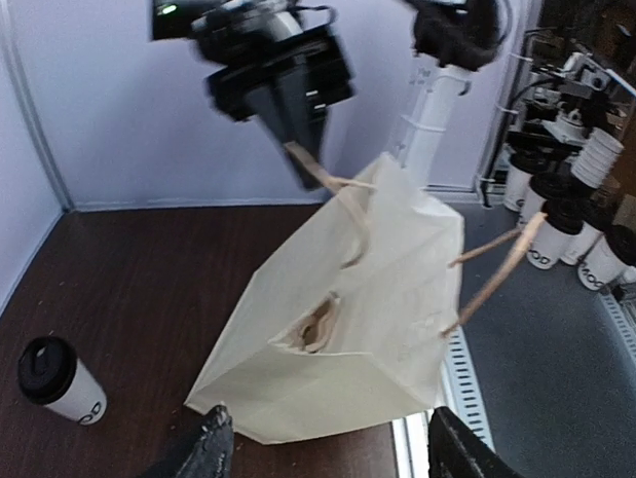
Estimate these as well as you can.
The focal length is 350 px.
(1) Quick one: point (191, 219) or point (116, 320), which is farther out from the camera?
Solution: point (191, 219)
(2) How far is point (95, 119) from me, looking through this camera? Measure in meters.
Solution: 0.603
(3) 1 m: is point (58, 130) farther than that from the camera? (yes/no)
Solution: no
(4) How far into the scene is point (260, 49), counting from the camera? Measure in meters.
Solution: 0.211
